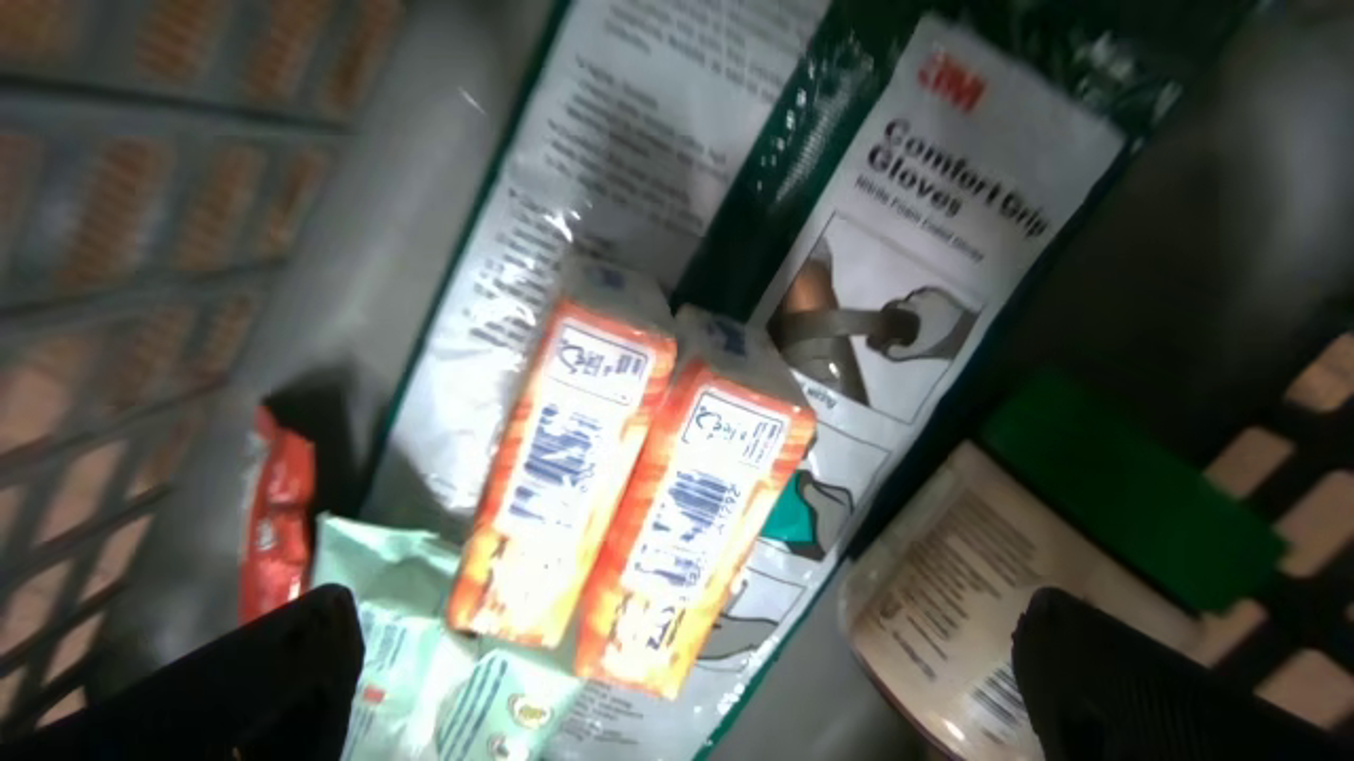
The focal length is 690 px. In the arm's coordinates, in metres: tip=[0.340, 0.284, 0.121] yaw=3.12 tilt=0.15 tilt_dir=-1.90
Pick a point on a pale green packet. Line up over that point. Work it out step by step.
Pale green packet: at (462, 698)
Spot straight below the gripper: (668, 498)
Offset right in the image ≈ -0.054 m
Offset up in the image ≈ -0.076 m
Image right, in the arm's axes = (cos(yaw), sin(yaw)) = (cos(3.12), sin(3.12)) = (-1.000, 0.022)
Image up, in the arm's axes = (-sin(yaw), cos(yaw)) = (-0.022, -1.000)
Move = offset right × image right + offset up × image up = -0.054 × (-1.000, 0.022) + (-0.076) × (-0.022, -1.000) = (0.056, 0.075) m
New position = tip + move = (0.340, 0.284) + (0.056, 0.075) = (0.396, 0.359) m
Length of the move = √(0.056² + 0.075²) = 0.094 m
Lined up already (within 0.02 m)? 0.094 ≥ 0.02, so no
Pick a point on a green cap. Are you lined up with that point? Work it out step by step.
Green cap: at (1126, 493)
Spot straight below the gripper: (668, 498)
Offset right in the image ≈ 0.098 m
Offset up in the image ≈ -0.006 m
Image right, in the arm's axes = (cos(yaw), sin(yaw)) = (cos(3.12), sin(3.12)) = (-1.000, 0.022)
Image up, in the arm's axes = (-sin(yaw), cos(yaw)) = (-0.022, -1.000)
Move = offset right × image right + offset up × image up = 0.098 × (-1.000, 0.022) + (-0.006) × (-0.022, -1.000) = (-0.098, 0.008) m
New position = tip + move = (0.340, 0.284) + (-0.098, 0.008) = (0.242, 0.292) m
Length of the move = √((-0.098)² + 0.008²) = 0.098 m
Lined up (within 0.02 m)? 0.098 ≥ 0.02, so no
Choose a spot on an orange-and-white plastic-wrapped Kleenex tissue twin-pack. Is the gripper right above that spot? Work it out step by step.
Orange-and-white plastic-wrapped Kleenex tissue twin-pack: at (599, 377)
Spot straight below the gripper: (668, 498)
Offset right in the image ≈ -0.013 m
Offset up in the image ≈ 0.024 m
Image right, in the arm's axes = (cos(yaw), sin(yaw)) = (cos(3.12), sin(3.12)) = (-1.000, 0.022)
Image up, in the arm's axes = (-sin(yaw), cos(yaw)) = (-0.022, -1.000)
Move = offset right × image right + offset up × image up = -0.013 × (-1.000, 0.022) + 0.024 × (-0.022, -1.000) = (0.012, -0.024) m
New position = tip + move = (0.340, 0.284) + (0.012, -0.024) = (0.352, 0.260) m
Length of the move = √(0.012² + (-0.024)²) = 0.027 m
Lined up (within 0.02 m)? 0.027 ≥ 0.02, so no
